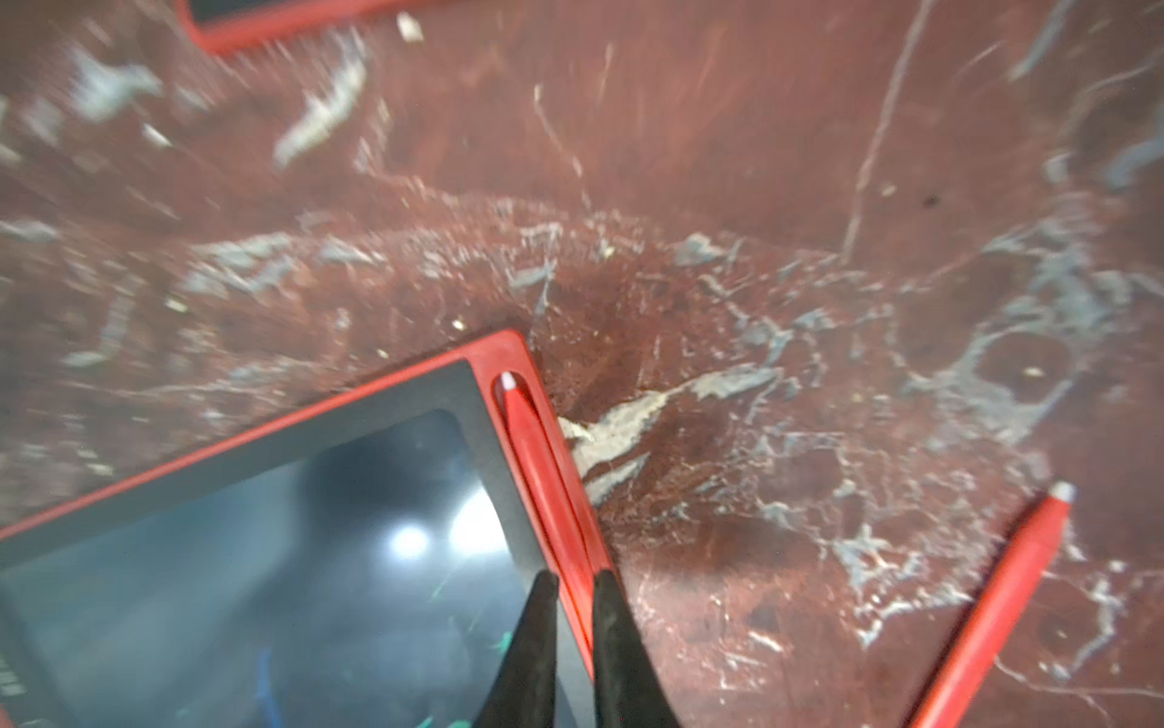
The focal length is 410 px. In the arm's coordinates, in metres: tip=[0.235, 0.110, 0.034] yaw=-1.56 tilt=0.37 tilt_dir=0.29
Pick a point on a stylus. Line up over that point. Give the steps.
Stylus: at (535, 465)
Spot straight below the gripper: (581, 551)
Error right in the image ≈ -0.012 m
Error up in the image ≈ 0.022 m
Image right, in the arm's axes = (cos(yaw), sin(yaw)) = (cos(-1.56), sin(-1.56)) = (0.011, -1.000)
Image up, in the arm's axes = (-sin(yaw), cos(yaw)) = (1.000, 0.011)
Move = error right × image right + error up × image up = -0.012 × (0.011, -1.000) + 0.022 × (1.000, 0.011) = (0.022, 0.012) m
Target = tip + move = (0.235, 0.110) + (0.022, 0.012) = (0.257, 0.122) m
Distance to move = √(0.022² + 0.012²) = 0.025 m
Already lined up (within 0.02 m)? 0.025 ≥ 0.02, so no
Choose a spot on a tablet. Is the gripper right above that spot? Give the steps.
Tablet: at (283, 553)
Spot straight below the gripper: (581, 551)
Error right in the image ≈ -0.089 m
Error up in the image ≈ -0.008 m
Image right, in the arm's axes = (cos(yaw), sin(yaw)) = (cos(-1.56), sin(-1.56)) = (0.011, -1.000)
Image up, in the arm's axes = (-sin(yaw), cos(yaw)) = (1.000, 0.011)
Move = error right × image right + error up × image up = -0.089 × (0.011, -1.000) + (-0.008) × (1.000, 0.011) = (-0.009, 0.089) m
Target = tip + move = (0.235, 0.110) + (-0.009, 0.089) = (0.226, 0.199) m
Distance to move = √((-0.009)² + 0.089²) = 0.089 m
Lined up (within 0.02 m)? 0.089 ≥ 0.02, so no
